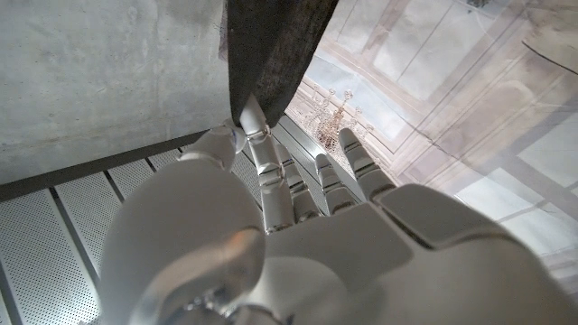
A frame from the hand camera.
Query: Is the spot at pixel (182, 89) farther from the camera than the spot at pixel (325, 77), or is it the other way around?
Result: The spot at pixel (182, 89) is further.
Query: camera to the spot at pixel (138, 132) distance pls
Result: 117.5 centimetres from the camera.
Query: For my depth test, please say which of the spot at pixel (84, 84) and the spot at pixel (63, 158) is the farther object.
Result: The spot at pixel (63, 158) is more distant.
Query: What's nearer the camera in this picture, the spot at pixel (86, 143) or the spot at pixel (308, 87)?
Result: It looks like the spot at pixel (308, 87) is nearer.
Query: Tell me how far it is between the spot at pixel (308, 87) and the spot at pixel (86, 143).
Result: Approximately 112.5 centimetres.
